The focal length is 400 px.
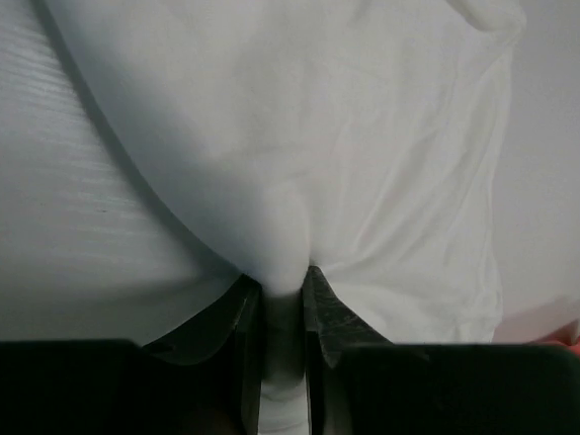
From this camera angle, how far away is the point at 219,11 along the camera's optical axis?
0.12 meters

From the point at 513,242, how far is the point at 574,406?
0.864ft

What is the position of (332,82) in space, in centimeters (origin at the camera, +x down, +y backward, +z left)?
(-5.2, -15.3, -1.6)

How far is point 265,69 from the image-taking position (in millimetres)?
138

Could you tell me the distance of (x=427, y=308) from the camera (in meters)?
0.20

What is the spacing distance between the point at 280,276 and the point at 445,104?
0.398 ft

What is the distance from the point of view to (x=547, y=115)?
26.0 cm

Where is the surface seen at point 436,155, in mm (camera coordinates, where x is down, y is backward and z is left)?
(-30, -189, -71)

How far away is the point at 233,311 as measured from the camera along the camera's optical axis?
97 millimetres

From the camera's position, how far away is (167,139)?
11.8 cm

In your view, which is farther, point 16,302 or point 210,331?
point 16,302

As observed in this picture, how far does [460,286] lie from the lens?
0.696ft

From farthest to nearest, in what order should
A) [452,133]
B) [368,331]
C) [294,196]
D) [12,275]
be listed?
1. [452,133]
2. [294,196]
3. [12,275]
4. [368,331]

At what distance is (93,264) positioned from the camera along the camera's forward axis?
118 mm

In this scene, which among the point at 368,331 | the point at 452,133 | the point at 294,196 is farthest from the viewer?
the point at 452,133

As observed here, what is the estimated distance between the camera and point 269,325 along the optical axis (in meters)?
0.13

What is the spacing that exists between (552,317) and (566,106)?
6.60 inches

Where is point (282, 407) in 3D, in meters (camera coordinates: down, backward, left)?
(0.071, -0.144, 0.003)

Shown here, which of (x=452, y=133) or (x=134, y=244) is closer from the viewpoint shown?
(x=134, y=244)

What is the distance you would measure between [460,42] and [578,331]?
12.47 inches

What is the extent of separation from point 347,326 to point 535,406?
0.189ft

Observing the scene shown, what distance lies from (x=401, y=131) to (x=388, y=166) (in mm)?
17

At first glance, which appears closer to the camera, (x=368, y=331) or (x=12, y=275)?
(x=368, y=331)
